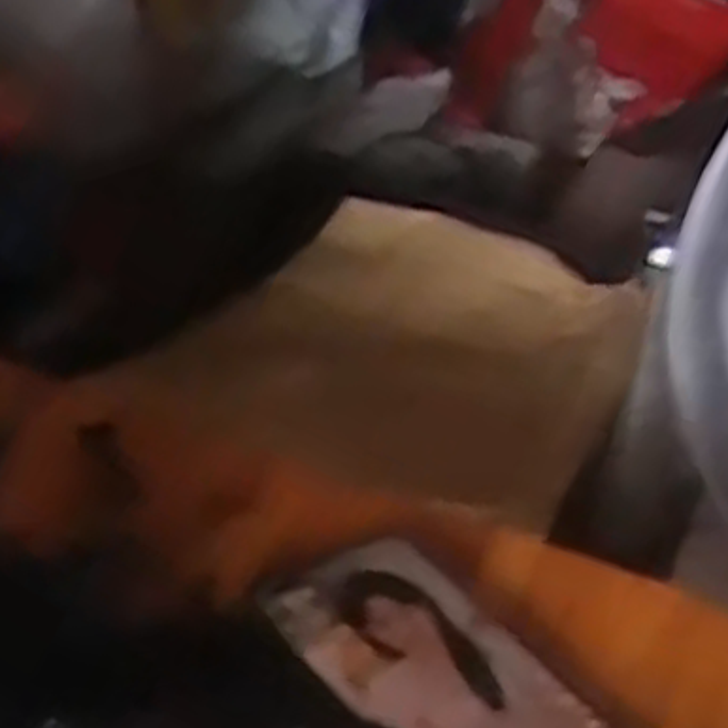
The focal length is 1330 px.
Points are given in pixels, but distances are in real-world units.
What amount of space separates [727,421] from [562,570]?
43.4cm

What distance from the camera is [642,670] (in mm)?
465

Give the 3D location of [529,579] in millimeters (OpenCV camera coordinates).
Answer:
(65, 85, 517)

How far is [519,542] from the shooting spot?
531 mm

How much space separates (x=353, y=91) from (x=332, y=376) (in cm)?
89.2

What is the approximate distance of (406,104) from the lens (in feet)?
7.729

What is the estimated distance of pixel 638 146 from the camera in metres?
2.439

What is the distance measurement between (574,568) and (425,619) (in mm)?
81

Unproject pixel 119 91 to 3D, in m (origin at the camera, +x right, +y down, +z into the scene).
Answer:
(-0.269, -0.297, 1.515)

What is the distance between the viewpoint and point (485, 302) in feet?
4.317

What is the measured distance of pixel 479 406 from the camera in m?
1.376

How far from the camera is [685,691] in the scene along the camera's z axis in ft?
1.501

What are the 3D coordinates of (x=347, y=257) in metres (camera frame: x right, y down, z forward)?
(-0.016, -0.105, 1.358)

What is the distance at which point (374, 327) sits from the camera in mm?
1380

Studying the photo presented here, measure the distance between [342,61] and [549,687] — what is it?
1.800 metres

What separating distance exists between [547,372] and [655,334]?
370mm

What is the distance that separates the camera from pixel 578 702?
44.8 cm
